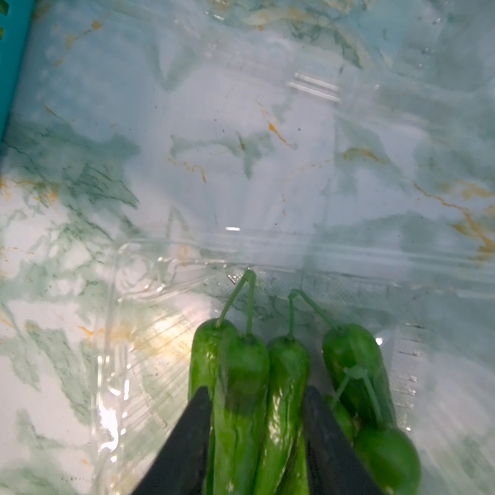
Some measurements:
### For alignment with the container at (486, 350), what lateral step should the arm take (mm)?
104 millimetres to the right

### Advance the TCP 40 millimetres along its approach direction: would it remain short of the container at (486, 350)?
No

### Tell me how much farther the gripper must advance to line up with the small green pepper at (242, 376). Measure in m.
0.011 metres

